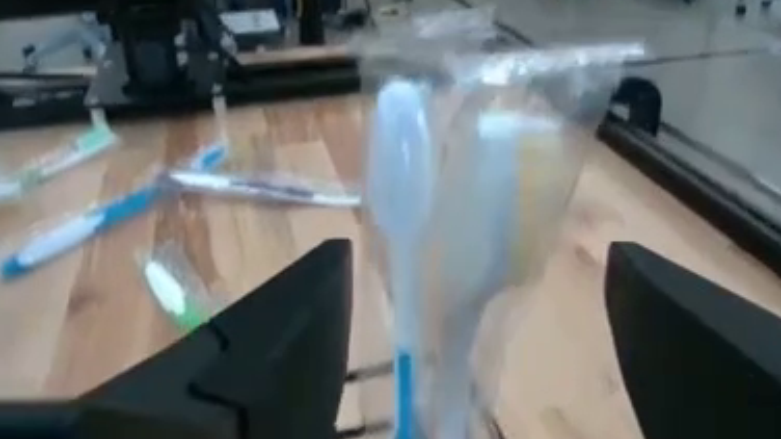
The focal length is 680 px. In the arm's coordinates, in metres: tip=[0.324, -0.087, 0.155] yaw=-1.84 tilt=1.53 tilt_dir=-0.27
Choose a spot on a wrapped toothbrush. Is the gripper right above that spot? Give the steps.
Wrapped toothbrush: pixel (420, 211)
Where the gripper would land: (480, 267)
Error right in the image: about -0.009 m
Error up in the image: about 0.013 m
Image right, in the arm's axes = (cos(yaw), sin(yaw)) = (cos(-1.84), sin(-1.84)) = (-0.266, -0.964)
Image up, in the arm's axes = (-sin(yaw), cos(yaw)) = (0.964, -0.266)
Move = error right * image right + error up * image up = -0.009 * (-0.266, -0.964) + 0.013 * (0.964, -0.266) = (0.015, 0.005) m
New position = tip + move = (0.324, -0.087) + (0.015, 0.005) = (0.339, -0.082) m
Length of the move = sqrt(0.015^2 + 0.005^2) = 0.016 m
Lined up (within 0.02 m)? 0.016 < 0.02, so yes
